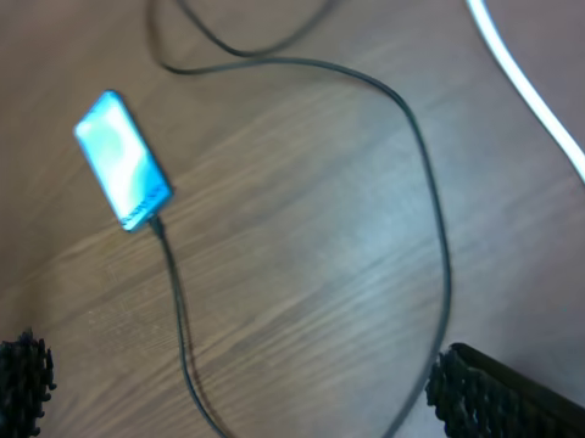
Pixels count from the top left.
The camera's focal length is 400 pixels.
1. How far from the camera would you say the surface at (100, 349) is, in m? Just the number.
0.429
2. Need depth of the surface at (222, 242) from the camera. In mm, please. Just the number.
378
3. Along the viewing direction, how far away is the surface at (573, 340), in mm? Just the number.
278
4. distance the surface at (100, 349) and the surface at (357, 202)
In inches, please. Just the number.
13.0
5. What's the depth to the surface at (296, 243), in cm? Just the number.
35.1
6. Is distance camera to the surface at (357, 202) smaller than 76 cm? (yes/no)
yes
